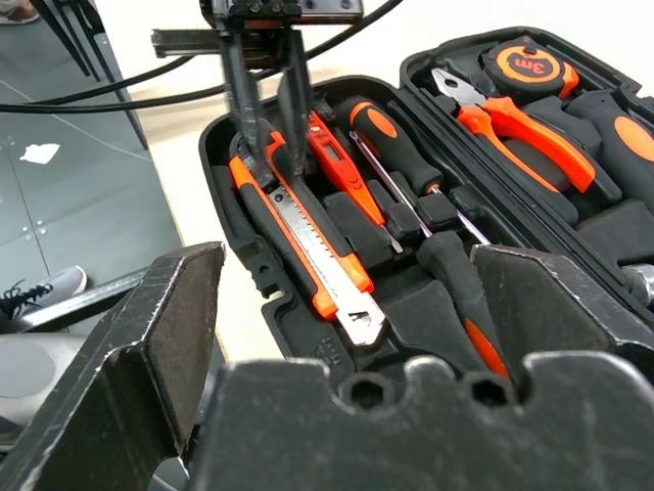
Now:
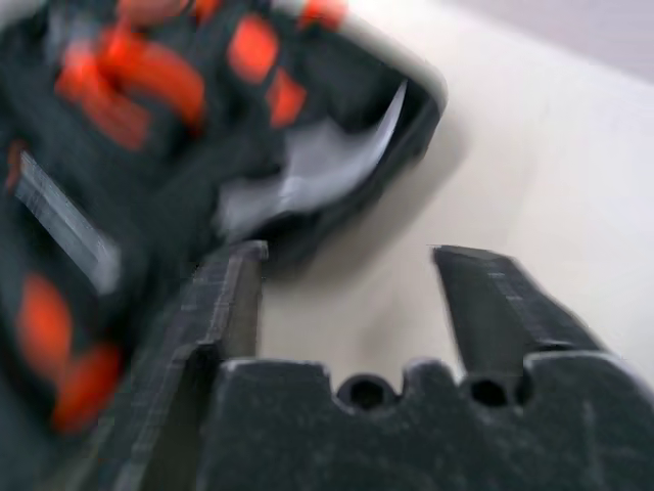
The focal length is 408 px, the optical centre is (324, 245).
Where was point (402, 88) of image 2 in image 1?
out of view
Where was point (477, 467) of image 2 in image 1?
on the gripper
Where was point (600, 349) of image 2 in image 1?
on the gripper
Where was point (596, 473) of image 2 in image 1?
on the gripper
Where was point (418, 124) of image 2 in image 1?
out of view
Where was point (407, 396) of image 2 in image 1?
on the gripper
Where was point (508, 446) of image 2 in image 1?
on the gripper
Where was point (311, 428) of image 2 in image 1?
on the gripper
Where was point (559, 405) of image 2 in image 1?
on the gripper
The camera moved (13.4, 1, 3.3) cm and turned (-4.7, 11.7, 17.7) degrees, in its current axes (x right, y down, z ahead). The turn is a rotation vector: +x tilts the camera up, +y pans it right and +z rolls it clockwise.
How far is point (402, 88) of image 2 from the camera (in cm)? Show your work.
In image 1: out of view, so can't triangulate
Estimated depth ≈ 19.3 cm
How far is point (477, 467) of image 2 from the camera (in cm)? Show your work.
In image 1: it moves with the camera, so can't triangulate
Estimated depth ≈ 4.6 cm
